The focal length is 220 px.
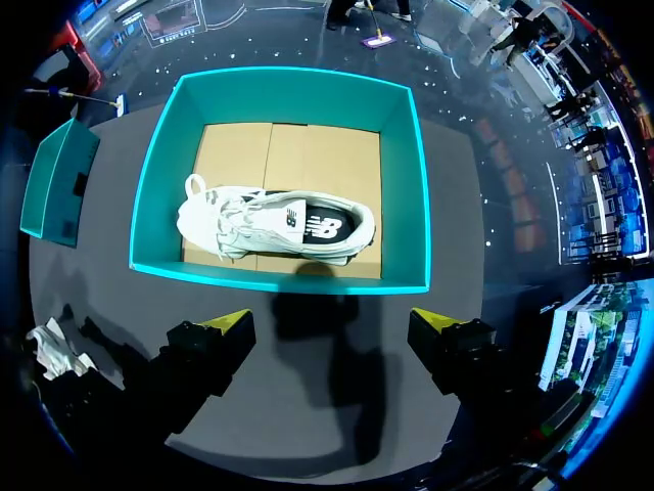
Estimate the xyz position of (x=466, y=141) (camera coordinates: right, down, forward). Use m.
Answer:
(0.369, -0.254, 0.455)

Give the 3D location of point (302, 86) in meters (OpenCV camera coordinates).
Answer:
(-0.040, -0.230, 0.274)

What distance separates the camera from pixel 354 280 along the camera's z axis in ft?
0.966

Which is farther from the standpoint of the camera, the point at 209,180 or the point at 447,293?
the point at 447,293

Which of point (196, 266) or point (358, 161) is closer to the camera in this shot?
point (196, 266)

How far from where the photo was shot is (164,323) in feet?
0.967

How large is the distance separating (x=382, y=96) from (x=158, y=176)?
1.179 feet

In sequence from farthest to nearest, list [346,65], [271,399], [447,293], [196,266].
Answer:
[346,65], [447,293], [271,399], [196,266]

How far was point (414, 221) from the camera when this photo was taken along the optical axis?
0.871ft

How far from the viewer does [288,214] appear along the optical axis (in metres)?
0.254

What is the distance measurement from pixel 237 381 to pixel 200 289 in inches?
7.08

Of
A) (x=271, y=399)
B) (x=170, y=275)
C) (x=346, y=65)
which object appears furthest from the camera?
(x=346, y=65)

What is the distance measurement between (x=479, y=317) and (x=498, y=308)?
8.2 cm

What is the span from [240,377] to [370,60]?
2.621 ft

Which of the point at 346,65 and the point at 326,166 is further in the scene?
the point at 346,65

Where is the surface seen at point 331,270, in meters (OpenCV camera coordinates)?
(0.004, 0.055, 0.350)

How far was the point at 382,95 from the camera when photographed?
0.940ft

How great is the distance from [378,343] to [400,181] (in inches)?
11.07

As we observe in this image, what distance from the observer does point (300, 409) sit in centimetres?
31.4

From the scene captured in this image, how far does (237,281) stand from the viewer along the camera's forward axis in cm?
19.8

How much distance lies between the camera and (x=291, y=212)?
0.253m

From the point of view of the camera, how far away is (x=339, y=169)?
37.3 cm
